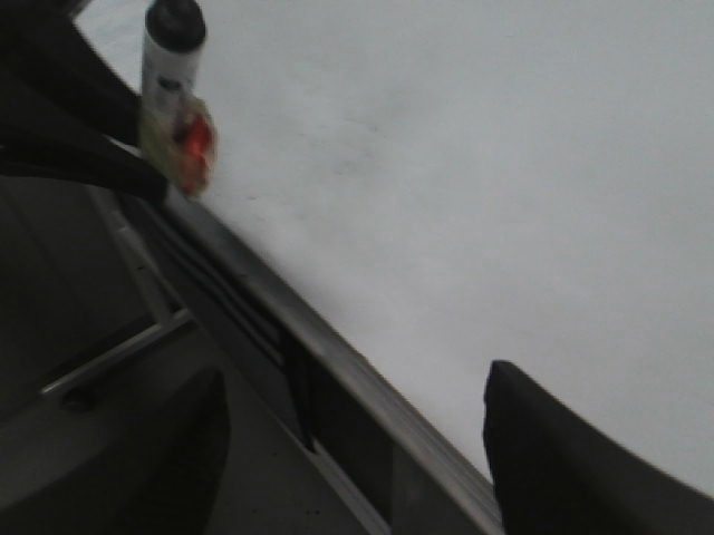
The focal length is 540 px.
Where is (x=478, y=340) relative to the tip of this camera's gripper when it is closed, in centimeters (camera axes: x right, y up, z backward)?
(5.7, -1.0, -15.5)

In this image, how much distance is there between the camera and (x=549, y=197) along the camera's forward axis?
0.848ft

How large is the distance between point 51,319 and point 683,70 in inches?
48.26

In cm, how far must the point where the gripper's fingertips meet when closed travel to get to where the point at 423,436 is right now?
17.8

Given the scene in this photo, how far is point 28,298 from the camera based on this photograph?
107.4 centimetres

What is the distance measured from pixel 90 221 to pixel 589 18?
39.71 inches

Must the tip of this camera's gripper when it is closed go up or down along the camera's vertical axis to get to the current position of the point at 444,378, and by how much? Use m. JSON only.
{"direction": "down", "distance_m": 0.031}

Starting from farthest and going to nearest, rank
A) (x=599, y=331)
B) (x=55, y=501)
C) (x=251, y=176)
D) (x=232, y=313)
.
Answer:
1. (x=232, y=313)
2. (x=251, y=176)
3. (x=599, y=331)
4. (x=55, y=501)

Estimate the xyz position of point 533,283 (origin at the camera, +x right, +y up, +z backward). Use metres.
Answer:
(0.081, -0.013, -0.259)

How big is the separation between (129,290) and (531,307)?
1154mm

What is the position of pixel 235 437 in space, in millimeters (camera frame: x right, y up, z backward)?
(-271, -393, -1186)

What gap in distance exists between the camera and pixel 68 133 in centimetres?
22.1

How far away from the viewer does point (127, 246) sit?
3.795 feet

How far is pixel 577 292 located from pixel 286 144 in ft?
0.656

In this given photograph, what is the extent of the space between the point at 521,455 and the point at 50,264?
1.143 m

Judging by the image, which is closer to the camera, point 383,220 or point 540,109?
point 540,109

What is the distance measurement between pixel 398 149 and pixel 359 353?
11.7 cm

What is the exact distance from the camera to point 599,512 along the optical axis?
0.067 metres

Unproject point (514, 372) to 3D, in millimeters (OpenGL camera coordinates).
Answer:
(30, -23, -108)

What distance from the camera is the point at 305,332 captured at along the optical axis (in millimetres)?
320

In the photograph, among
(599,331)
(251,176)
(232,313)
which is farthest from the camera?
(232,313)

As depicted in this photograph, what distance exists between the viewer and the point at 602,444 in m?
0.082

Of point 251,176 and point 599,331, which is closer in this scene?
point 599,331

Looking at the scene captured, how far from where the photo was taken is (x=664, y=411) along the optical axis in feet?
0.743

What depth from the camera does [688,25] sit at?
0.234 meters

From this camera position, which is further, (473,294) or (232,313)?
(232,313)

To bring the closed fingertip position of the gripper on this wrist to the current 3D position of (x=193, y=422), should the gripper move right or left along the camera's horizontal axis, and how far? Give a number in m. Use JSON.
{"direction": "left", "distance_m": 0.028}
